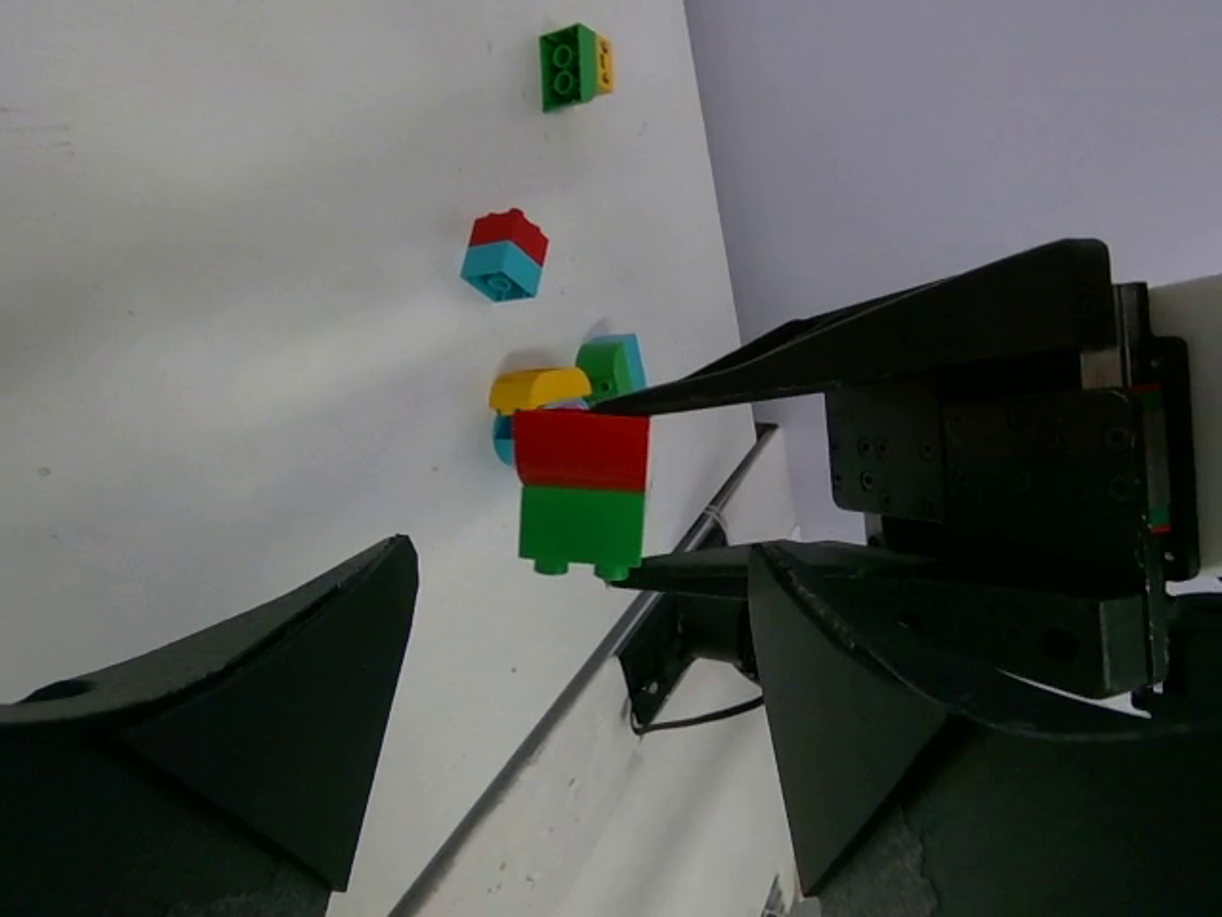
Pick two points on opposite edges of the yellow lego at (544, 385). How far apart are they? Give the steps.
Real span ~ 6.4 cm
Endpoints: (489, 397), (587, 376)
Span in pixels = sqrt((587 - 489)**2 + (397 - 376)**2) = 100 px
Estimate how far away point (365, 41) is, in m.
0.36
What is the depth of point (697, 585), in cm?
19.6
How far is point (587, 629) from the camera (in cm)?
54.1
